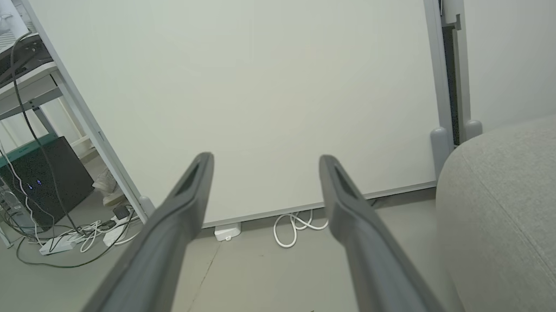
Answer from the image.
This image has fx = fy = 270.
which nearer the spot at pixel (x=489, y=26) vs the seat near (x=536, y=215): The seat near (x=536, y=215)
